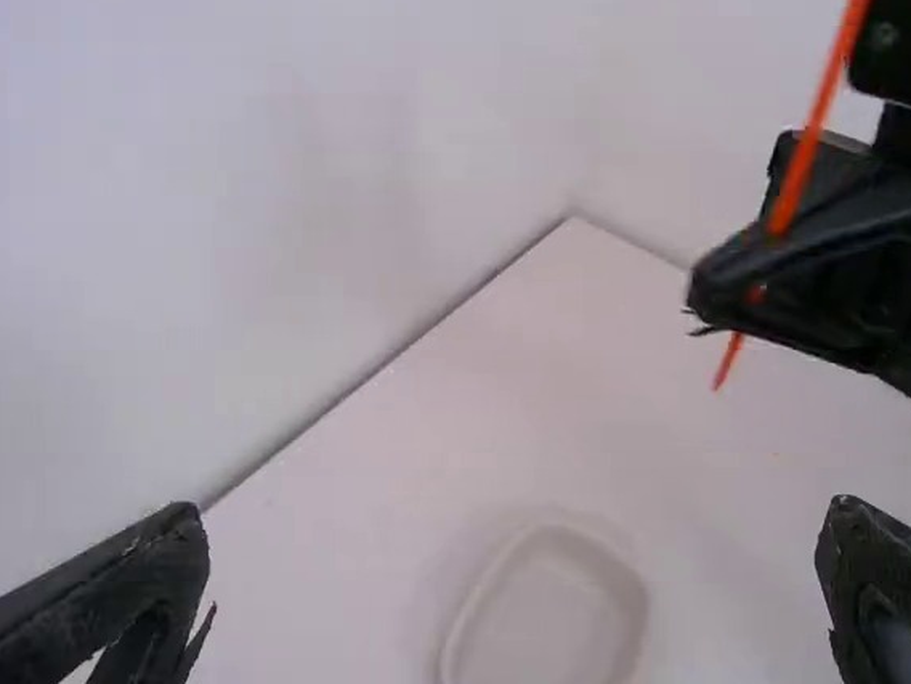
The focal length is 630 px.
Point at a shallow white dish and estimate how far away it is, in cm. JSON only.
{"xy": [555, 612], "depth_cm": 56.4}
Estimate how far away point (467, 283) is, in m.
0.88
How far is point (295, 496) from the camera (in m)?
0.60
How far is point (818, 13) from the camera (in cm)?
76.6
